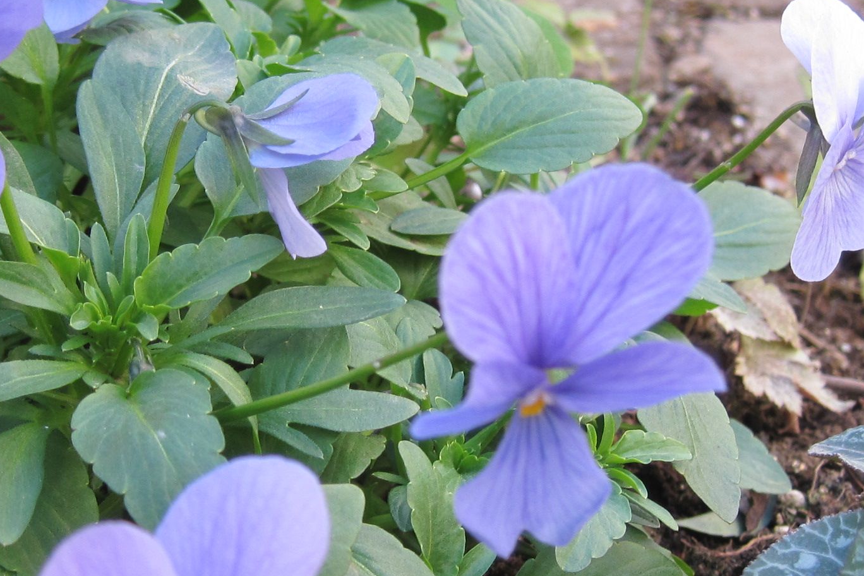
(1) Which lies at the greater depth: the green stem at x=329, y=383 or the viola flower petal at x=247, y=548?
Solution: The green stem
